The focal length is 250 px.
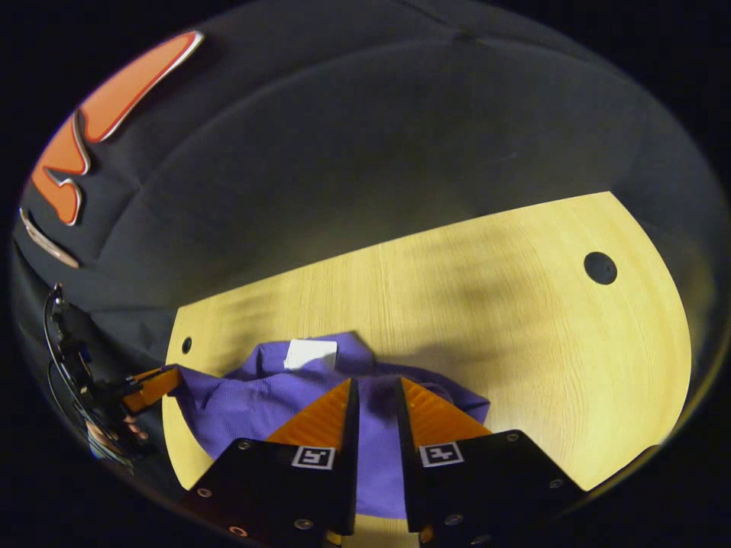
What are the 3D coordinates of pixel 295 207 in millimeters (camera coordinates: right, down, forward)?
(-81, -87, 269)

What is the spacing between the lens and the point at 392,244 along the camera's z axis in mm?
394

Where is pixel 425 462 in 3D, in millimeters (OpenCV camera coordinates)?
(20, 71, 58)

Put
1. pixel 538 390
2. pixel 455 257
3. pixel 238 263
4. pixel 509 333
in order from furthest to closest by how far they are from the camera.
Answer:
pixel 238 263 → pixel 455 257 → pixel 509 333 → pixel 538 390

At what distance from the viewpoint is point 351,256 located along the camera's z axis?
415mm

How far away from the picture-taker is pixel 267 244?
339 mm

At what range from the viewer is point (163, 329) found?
58.9cm

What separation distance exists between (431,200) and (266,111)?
0.220 m

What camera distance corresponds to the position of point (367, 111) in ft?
0.512

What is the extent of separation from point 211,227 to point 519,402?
0.431m

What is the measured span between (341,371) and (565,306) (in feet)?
0.963

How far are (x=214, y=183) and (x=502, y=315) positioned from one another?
0.359 metres

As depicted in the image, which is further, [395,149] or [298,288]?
[298,288]

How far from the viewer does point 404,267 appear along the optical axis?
1.178 ft

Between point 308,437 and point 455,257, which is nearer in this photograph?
point 308,437

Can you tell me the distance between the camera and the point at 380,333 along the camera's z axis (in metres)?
0.311

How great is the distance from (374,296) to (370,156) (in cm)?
21.5

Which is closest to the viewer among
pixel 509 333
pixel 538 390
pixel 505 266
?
pixel 538 390

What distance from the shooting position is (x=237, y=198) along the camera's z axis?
0.764 ft

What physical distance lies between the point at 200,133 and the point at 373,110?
14.7 cm

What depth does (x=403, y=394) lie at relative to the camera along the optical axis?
0.402 feet

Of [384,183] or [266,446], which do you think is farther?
[384,183]

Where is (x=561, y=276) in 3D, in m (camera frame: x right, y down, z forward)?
(0.252, 0.001, 0.246)
